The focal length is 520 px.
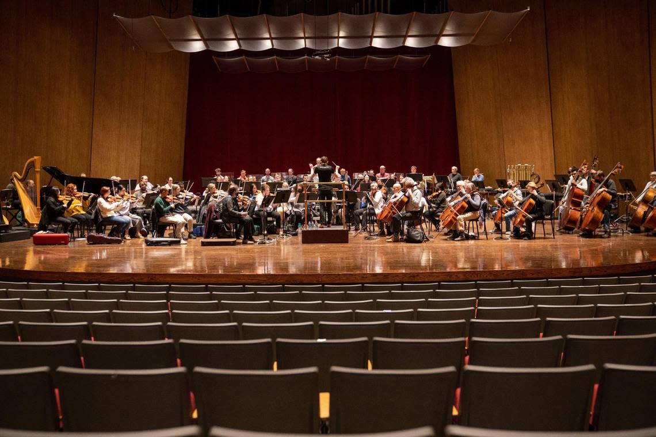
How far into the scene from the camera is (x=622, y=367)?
1.88 meters

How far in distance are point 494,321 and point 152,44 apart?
1177 cm

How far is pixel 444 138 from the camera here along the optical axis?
61.7 ft

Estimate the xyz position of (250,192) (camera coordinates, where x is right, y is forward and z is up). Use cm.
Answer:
(-170, 1134, 57)

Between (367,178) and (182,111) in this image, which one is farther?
(182,111)

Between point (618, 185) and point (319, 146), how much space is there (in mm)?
9902

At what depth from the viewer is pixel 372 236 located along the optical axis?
10.5m

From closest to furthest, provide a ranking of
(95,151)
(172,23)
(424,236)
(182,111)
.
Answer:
(424,236), (172,23), (95,151), (182,111)

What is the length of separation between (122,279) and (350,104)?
1402cm

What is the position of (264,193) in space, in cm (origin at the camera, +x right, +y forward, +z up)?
(-120, 979, 47)

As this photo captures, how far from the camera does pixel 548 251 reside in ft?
24.9

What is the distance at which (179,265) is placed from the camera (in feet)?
21.9

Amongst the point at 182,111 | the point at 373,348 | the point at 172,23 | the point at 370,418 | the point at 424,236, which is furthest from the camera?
the point at 182,111

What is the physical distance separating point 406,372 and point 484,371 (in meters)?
0.30

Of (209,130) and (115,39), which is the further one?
(209,130)

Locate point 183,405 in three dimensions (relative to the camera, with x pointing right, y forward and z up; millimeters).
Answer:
(-544, 1942, -702)

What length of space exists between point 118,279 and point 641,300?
213 inches

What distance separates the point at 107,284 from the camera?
19.3 ft

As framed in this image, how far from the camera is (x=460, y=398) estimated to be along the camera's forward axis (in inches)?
78.4

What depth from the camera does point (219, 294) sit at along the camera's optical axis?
189 inches

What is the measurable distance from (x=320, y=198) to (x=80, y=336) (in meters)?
7.61

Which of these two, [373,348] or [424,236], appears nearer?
[373,348]

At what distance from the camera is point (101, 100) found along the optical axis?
14.1 metres
